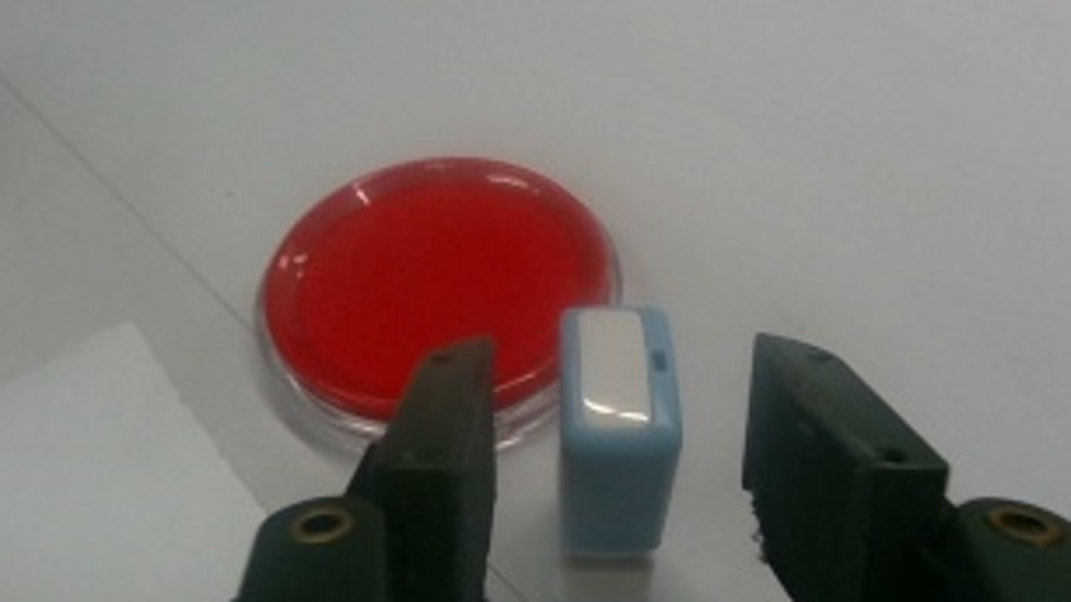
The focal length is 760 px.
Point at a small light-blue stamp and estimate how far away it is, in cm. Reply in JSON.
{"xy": [621, 453], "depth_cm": 8.6}
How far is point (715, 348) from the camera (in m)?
0.170
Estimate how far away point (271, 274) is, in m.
0.168
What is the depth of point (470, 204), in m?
0.182
